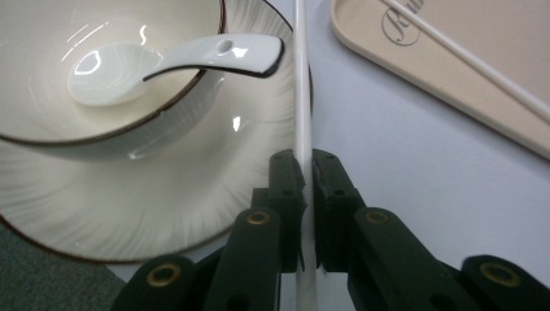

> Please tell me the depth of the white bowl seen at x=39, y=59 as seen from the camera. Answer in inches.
5.5 inches
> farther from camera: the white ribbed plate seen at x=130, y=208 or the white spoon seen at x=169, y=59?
The white ribbed plate
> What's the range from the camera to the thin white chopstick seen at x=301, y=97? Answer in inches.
4.9 inches
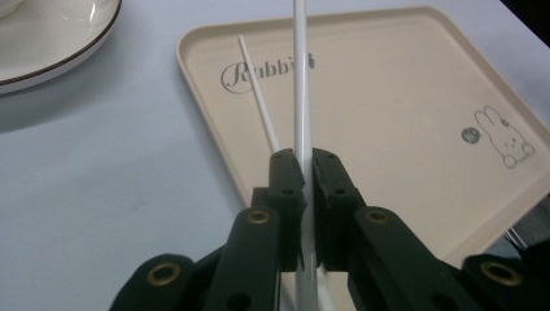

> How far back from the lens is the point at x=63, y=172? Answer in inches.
6.6 inches
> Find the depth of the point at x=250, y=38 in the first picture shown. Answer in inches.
3.9 inches
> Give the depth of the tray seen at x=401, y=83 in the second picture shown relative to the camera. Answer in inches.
12.0 inches
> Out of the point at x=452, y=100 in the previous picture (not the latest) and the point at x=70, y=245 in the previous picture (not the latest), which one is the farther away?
The point at x=452, y=100 in the previous picture (not the latest)
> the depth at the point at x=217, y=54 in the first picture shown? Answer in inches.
3.9 inches
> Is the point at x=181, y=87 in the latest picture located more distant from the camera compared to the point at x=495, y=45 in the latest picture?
No
